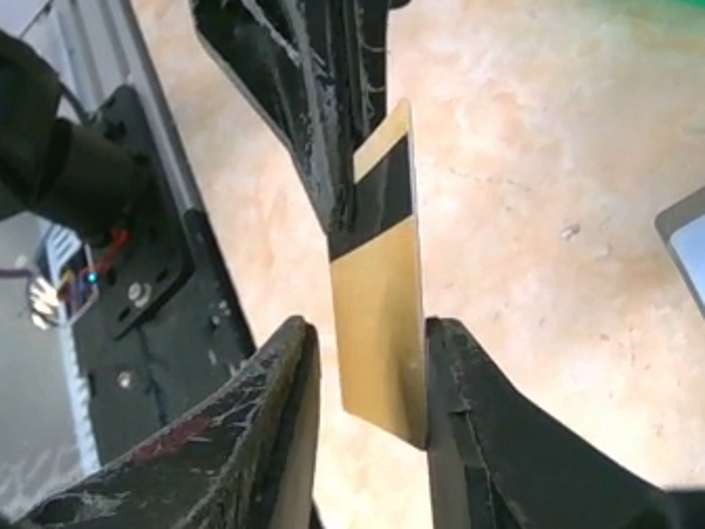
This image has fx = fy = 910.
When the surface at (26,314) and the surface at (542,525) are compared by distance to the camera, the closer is the surface at (542,525).
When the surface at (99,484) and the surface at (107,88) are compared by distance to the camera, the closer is the surface at (99,484).
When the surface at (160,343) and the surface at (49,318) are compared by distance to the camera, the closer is the surface at (160,343).
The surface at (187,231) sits 21.4 in from the camera.
